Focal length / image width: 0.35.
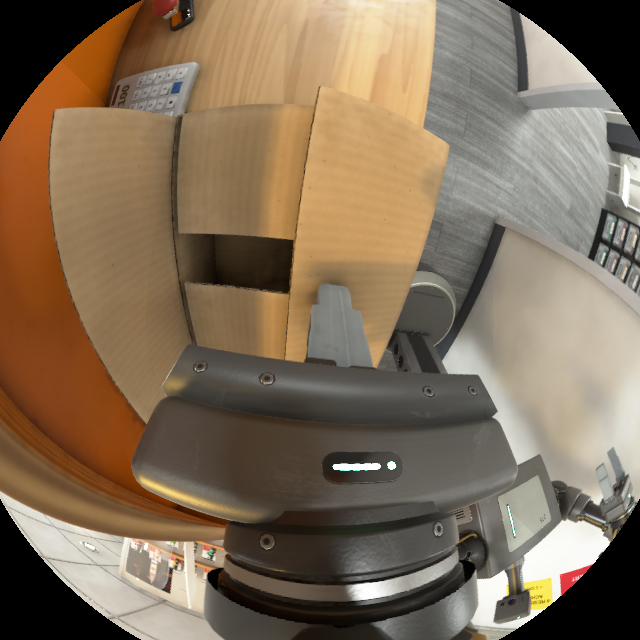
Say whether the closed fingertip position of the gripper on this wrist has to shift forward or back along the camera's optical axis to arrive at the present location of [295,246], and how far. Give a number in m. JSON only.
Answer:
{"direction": "back", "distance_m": 0.029}

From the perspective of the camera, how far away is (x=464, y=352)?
1.254 m

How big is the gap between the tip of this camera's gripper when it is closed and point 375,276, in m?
0.038

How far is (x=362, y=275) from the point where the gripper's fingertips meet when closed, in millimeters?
27

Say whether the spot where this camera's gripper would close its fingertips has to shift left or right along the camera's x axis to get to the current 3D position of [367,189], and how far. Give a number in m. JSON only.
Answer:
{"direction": "right", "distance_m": 0.020}

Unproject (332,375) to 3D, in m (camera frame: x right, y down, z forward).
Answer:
(0.004, 0.016, 0.064)

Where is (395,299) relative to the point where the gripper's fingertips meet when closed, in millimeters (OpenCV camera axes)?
(57, -2, 31)

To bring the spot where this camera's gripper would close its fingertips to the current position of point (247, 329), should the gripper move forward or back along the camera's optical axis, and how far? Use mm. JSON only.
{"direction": "forward", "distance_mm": 64}

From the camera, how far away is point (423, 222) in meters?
0.144

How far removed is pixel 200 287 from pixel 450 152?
4.315 ft

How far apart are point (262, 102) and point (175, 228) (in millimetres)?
169

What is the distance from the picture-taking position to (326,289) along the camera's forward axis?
137mm

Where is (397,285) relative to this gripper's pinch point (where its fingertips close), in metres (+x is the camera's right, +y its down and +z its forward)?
(0.056, -0.013, 0.021)

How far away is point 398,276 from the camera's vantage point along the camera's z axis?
167 millimetres

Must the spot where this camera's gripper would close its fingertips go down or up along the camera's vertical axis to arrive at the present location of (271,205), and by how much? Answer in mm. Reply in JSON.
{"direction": "up", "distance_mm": 70}

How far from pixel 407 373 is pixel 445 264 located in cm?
136.8

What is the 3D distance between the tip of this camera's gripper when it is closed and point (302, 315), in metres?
0.024

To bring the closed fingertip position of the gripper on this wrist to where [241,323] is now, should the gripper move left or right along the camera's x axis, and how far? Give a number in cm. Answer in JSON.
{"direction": "left", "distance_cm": 8.7}

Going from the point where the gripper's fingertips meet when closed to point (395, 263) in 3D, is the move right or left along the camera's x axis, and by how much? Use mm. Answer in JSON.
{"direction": "right", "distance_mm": 49}

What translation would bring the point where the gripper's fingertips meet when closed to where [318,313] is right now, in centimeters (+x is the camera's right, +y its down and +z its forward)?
(-0.9, 1.2, -3.9)
